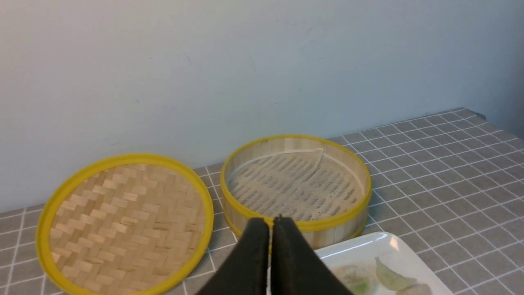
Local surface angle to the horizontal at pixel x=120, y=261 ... 8 degrees
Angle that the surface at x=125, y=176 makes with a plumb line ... 61 degrees
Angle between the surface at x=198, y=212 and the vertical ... 65 degrees
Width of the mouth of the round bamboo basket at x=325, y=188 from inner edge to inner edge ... 10 inches
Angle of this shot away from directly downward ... 57 degrees
